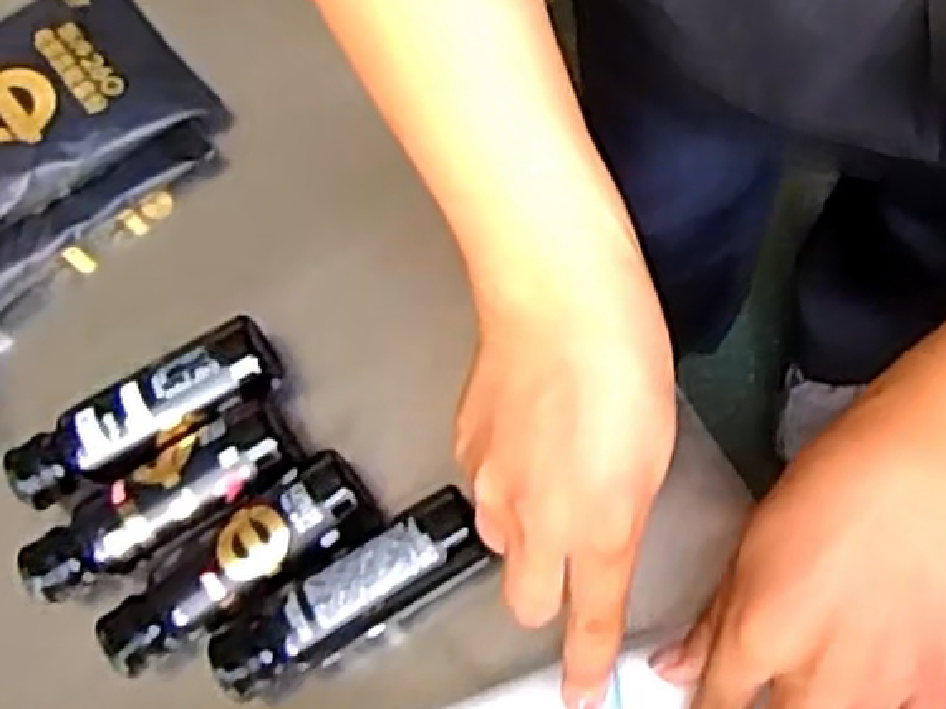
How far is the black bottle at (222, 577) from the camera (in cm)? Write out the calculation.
Edge pixels: (105, 656), (364, 481)
Actual size ≈ 12.2 cm
Size in pixels = √((364 - 105)² + (656 - 481)²) = 313 px
Focal length ≈ 1200 px
Depth = focal length · actual size / size in pixels = 1200 · 12.2 / 313 = 46.8 cm
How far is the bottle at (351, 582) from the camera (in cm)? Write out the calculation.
Edge pixels: (219, 683), (475, 524)
Actual size ≈ 11.6 cm
Size in pixels = √((475 - 219)² + (683 - 524)²) = 301 px
Depth = focal length · actual size / size in pixels = 1200 · 11.6 / 301 = 46.2 cm
